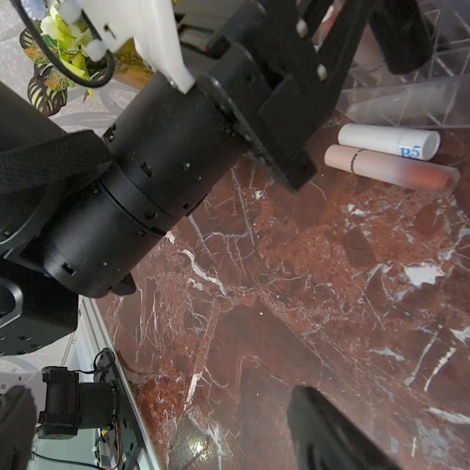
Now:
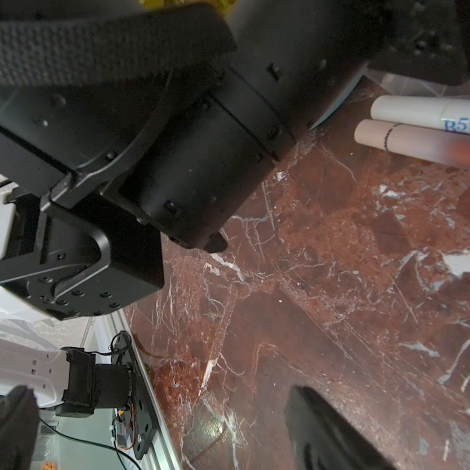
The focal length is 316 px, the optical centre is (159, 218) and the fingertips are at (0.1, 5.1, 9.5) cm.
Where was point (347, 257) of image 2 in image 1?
[321, 271]
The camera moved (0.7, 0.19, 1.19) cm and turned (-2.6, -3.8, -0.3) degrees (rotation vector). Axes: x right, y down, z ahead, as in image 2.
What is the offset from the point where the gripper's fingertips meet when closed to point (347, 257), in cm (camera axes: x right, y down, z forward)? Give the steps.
Same point in image 1: (321, 271)
Lens distortion: small
With the camera's turn undone = (321, 271) rotated by (2.6, 3.8, 0.3) degrees = (347, 259)
Shift in y = 259 - 257 = 2 px, too small to triangulate
Depth ~ 25.7 cm
Right of the camera ~ 15.3 cm
Down from the camera ~ 3.0 cm
Offset = (right, down, depth) - fingertips = (15.3, 3.0, 25.7) - (0.1, 5.1, 9.5) = (15.2, -2.1, 16.2) cm
Between the fingers? no
